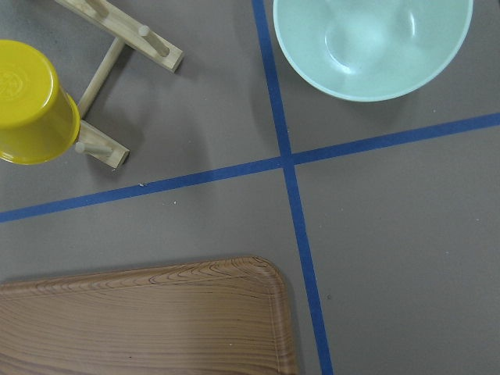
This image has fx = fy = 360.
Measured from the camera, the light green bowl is 29.8 cm away.
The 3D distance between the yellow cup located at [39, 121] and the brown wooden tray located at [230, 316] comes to 21.3 cm.
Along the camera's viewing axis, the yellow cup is 25.0 cm out.
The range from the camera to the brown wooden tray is 31.4 cm.
